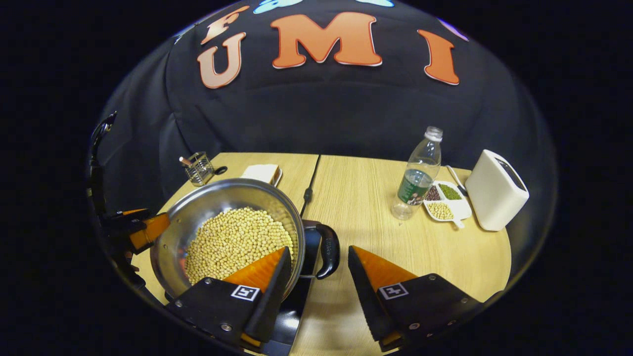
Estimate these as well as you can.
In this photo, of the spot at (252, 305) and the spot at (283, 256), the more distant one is the spot at (283, 256).
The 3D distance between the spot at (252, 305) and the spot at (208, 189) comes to 0.277m.
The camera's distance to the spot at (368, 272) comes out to 0.095m.
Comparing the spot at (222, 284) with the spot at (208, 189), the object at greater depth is the spot at (208, 189).
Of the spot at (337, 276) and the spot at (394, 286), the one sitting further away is the spot at (337, 276).
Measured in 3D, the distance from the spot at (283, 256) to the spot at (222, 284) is 0.063m.
